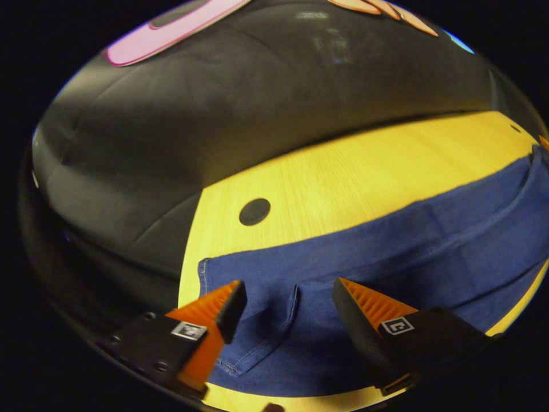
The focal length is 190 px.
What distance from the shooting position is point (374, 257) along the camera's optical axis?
15.0 cm

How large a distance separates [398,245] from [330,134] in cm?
27.4

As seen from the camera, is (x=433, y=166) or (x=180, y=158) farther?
(x=180, y=158)

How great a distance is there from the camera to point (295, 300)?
0.15m

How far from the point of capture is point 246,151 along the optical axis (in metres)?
0.34

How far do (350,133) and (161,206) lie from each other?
1.571 feet

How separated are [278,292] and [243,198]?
191 millimetres

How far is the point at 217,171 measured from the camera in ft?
1.22

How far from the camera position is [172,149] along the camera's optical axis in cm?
30.7

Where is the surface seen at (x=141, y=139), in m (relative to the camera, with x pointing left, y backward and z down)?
(0.266, -0.270, -0.149)

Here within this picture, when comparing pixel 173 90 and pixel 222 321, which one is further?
pixel 173 90

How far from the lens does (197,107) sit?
0.25m

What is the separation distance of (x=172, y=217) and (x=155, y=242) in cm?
12.8

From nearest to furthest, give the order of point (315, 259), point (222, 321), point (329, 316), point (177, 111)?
point (222, 321) → point (329, 316) → point (315, 259) → point (177, 111)

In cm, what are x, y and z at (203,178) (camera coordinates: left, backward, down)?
(15.8, -37.9, -7.0)

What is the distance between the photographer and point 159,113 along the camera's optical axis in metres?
0.24

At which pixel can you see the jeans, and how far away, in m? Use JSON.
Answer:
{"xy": [409, 241], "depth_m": 0.142}

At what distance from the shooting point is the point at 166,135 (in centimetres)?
28.0
